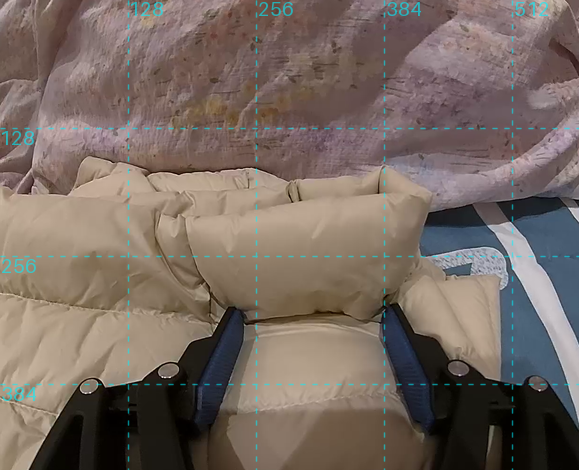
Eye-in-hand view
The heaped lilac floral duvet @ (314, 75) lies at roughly 5.0 inches from the camera.
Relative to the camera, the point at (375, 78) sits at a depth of 5.0 inches.
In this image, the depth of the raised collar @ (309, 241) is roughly 3.8 inches.
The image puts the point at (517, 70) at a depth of 3.8 inches.
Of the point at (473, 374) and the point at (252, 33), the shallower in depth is the point at (473, 374).
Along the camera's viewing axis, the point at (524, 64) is 3.7 inches out.
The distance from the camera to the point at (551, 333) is 4.5 inches.
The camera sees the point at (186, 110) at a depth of 5.5 inches.
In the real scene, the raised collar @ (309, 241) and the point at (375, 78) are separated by 3.7 inches, point to point.
